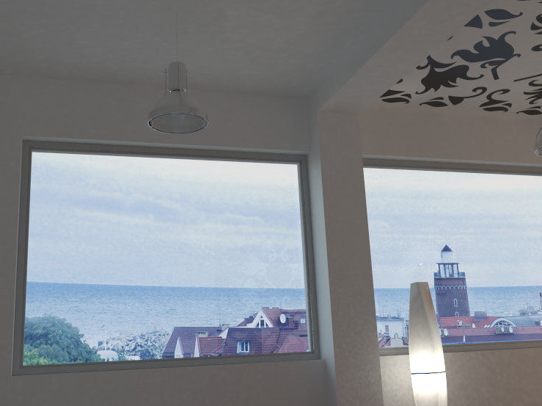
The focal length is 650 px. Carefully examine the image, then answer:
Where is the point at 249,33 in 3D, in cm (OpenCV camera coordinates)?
(-15, -122, 466)

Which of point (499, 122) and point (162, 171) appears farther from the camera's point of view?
point (499, 122)

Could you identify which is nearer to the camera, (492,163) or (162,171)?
(162,171)

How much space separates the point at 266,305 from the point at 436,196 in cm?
202

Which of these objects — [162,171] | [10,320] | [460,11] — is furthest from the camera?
[162,171]

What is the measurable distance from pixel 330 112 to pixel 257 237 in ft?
4.18

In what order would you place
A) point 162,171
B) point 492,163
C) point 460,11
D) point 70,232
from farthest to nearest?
point 492,163 → point 162,171 → point 70,232 → point 460,11

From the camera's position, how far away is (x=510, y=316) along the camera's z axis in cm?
616

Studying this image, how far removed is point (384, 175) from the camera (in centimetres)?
611

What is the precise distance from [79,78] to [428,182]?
3.32m

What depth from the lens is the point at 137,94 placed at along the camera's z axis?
5417 millimetres

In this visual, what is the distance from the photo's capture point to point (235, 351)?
5287 mm

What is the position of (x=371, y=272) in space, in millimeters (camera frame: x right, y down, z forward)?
(845, 583, 5463)

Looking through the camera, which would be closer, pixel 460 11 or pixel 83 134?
pixel 460 11

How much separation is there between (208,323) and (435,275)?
7.16ft

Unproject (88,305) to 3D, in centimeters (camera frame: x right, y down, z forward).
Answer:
(-141, 79, 502)

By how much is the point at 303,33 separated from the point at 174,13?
3.11 feet

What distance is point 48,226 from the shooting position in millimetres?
5072

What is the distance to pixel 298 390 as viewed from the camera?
17.2ft

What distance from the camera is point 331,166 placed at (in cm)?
559

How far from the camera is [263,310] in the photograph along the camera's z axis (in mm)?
5438

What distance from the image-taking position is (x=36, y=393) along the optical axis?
4.65 meters

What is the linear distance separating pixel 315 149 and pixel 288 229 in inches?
29.0
